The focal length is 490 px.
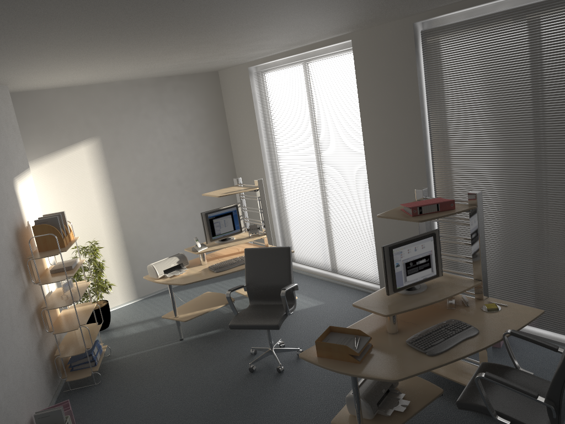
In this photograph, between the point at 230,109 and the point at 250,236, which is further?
the point at 230,109

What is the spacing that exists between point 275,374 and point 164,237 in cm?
327

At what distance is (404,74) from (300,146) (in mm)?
1951

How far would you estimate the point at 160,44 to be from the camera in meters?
3.89

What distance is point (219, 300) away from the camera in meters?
5.71

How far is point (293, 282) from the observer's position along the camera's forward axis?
4.73 m

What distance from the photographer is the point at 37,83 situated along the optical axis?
520cm

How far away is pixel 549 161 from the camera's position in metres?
3.96

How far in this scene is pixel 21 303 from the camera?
4.35m

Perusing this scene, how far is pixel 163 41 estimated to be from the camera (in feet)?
12.3

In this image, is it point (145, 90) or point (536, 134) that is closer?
point (536, 134)

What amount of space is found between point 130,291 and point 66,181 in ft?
5.71

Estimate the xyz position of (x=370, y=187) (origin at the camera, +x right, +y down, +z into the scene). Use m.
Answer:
(0.99, -0.28, 5.51)

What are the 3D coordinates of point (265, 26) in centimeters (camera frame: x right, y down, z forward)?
(-13, -143, 377)

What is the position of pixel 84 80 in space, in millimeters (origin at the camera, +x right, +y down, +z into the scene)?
(-2294, -1522, 5659)

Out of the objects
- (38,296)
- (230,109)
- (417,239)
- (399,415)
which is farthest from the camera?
(230,109)

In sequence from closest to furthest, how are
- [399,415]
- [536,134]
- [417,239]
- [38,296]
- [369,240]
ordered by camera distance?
[399,415], [417,239], [536,134], [38,296], [369,240]

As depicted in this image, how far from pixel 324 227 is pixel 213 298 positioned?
173 centimetres

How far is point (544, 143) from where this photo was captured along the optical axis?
156 inches

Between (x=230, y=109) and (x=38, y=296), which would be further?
(x=230, y=109)

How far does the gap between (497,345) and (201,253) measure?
3.18 m

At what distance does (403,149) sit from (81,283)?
11.9ft

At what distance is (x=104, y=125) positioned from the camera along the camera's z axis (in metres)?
6.44
